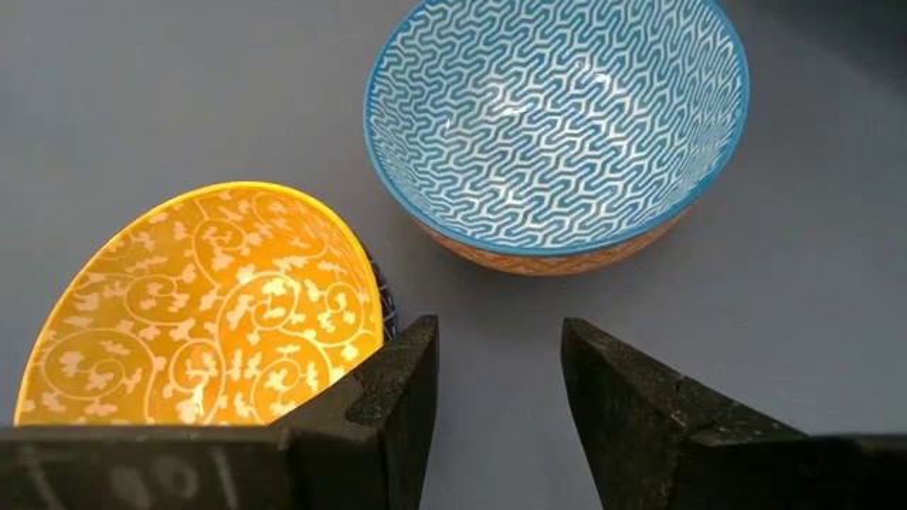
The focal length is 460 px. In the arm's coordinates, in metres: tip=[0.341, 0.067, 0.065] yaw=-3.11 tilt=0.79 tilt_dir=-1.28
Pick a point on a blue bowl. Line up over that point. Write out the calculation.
Blue bowl: pixel (556, 106)
Where the gripper would land: (533, 378)
Error right in the image ≈ 0.017 m
Error up in the image ≈ 0.107 m
Image right, in the arm's axes = (cos(yaw), sin(yaw)) = (cos(-3.11), sin(-3.11)) = (-1.000, -0.032)
Image up, in the arm's axes = (-sin(yaw), cos(yaw)) = (0.032, -1.000)
Move = error right × image right + error up × image up = 0.017 × (-1.000, -0.032) + 0.107 × (0.032, -1.000) = (-0.014, -0.108) m
New position = tip + move = (0.341, 0.067) + (-0.014, -0.108) = (0.327, -0.041) m
Distance to move = √((-0.014)² + (-0.108)²) = 0.109 m
Already lined up (within 0.02 m)? 0.109 ≥ 0.02, so no
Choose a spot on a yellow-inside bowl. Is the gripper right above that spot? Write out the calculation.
Yellow-inside bowl: pixel (216, 318)
Where the gripper would land: (533, 378)
Error right in the image ≈ -0.120 m
Error up in the image ≈ 0.022 m
Image right, in the arm's axes = (cos(yaw), sin(yaw)) = (cos(-3.11), sin(-3.11)) = (-1.000, -0.032)
Image up, in the arm's axes = (-sin(yaw), cos(yaw)) = (0.032, -1.000)
Move = error right × image right + error up × image up = -0.120 × (-1.000, -0.032) + 0.022 × (0.032, -1.000) = (0.121, -0.018) m
New position = tip + move = (0.341, 0.067) + (0.121, -0.018) = (0.462, 0.049) m
Distance to move = √(0.121² + (-0.018)²) = 0.122 m
Lined up (within 0.02 m)? 0.122 ≥ 0.02, so no
